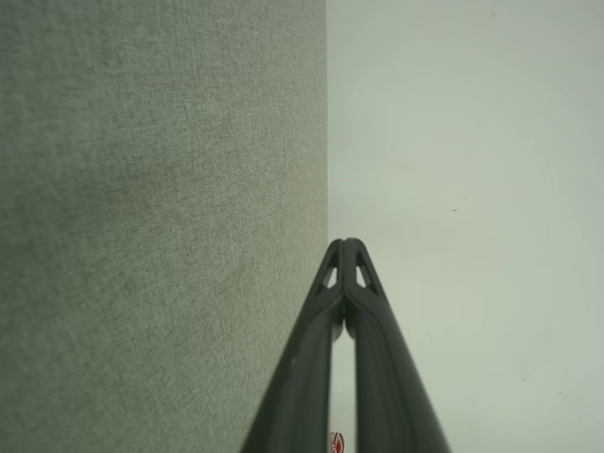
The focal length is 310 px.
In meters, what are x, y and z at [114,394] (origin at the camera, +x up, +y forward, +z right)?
(-0.058, 0.111, -0.064)

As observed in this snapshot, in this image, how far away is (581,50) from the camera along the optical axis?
0.307m

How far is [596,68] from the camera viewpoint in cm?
30.5

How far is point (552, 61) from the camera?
320 millimetres

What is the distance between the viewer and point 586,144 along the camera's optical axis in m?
0.331

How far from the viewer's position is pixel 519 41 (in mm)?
330

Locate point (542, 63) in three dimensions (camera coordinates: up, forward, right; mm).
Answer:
(194, 324, 284)

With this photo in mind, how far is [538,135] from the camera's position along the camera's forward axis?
34.9 cm

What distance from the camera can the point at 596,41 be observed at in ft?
0.988

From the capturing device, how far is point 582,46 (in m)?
0.306

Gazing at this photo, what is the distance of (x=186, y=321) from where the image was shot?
12.4 centimetres

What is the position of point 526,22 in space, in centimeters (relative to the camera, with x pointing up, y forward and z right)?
(24.6, 32.6, 26.8)
